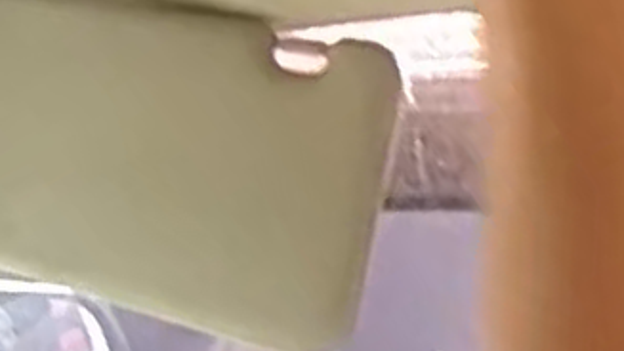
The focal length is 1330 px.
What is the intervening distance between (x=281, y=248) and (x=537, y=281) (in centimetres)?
41.0

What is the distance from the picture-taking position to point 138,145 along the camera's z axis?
70.0 cm

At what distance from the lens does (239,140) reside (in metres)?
0.682

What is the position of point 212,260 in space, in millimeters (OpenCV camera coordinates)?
(-51, 44, 687)

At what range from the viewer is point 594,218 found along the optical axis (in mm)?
274

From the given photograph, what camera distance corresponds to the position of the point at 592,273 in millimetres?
269

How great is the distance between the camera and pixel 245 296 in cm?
68.0

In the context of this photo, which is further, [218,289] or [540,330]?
[218,289]

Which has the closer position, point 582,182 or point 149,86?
point 582,182

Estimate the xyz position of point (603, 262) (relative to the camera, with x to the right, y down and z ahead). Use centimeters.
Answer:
(5.9, 1.8, 27.0)

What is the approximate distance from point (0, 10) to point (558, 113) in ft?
1.645

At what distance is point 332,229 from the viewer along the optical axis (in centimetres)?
66.7

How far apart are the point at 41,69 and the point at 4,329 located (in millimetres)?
834

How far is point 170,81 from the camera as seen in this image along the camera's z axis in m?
0.693

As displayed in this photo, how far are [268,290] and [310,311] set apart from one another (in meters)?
0.025

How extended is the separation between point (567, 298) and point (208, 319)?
0.433 meters

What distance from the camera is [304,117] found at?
2.212ft

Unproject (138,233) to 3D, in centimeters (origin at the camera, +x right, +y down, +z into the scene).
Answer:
(-9.2, 3.1, 70.3)

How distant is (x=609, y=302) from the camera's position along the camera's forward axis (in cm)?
26.7
